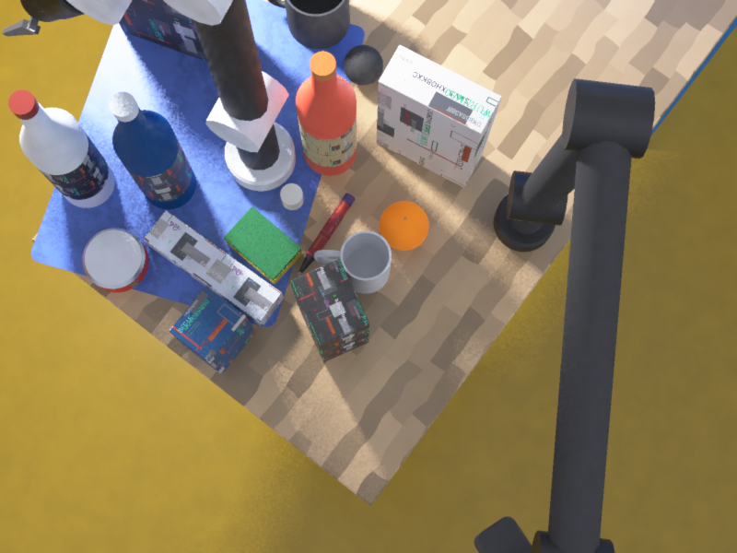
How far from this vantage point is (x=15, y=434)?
7.623ft

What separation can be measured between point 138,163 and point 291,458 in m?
1.150

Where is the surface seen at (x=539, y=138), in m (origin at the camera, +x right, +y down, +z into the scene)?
(0.244, -0.197, 1.519)

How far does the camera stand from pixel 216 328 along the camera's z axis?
1333 millimetres

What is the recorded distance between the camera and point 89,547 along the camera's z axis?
2273 mm

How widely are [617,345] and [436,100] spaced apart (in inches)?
48.62

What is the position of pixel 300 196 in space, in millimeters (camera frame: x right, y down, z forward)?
(-94, -110, 1469)

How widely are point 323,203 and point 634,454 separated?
3.796ft

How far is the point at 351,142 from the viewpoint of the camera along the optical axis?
1.415m

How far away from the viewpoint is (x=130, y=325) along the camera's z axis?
2.377 m

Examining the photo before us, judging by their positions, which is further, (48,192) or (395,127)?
(48,192)

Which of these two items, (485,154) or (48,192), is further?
(48,192)

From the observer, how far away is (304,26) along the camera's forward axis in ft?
4.852

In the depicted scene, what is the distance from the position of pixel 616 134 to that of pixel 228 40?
0.399 meters

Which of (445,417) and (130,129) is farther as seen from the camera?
(445,417)

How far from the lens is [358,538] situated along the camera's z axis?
2.281m

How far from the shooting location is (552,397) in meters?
2.348
